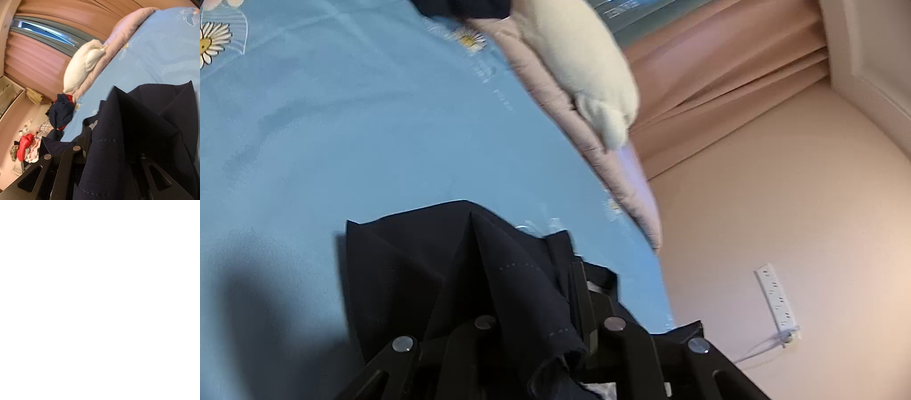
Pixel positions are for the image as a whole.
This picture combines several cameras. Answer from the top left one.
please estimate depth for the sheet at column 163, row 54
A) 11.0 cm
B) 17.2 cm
B) 17.2 cm

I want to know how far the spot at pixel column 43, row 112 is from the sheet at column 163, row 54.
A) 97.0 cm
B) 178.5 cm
B) 178.5 cm

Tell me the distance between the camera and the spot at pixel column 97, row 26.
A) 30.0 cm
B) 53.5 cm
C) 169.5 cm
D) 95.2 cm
D) 95.2 cm

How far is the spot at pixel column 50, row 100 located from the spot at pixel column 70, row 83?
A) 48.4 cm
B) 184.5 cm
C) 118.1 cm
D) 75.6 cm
C) 118.1 cm

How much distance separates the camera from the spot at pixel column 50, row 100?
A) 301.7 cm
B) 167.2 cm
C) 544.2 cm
B) 167.2 cm

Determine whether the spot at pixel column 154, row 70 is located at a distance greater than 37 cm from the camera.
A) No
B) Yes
A) No

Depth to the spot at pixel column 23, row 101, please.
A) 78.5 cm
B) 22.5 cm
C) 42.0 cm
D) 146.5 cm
D) 146.5 cm

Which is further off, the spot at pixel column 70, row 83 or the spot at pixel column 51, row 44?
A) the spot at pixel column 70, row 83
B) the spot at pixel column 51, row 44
B) the spot at pixel column 51, row 44

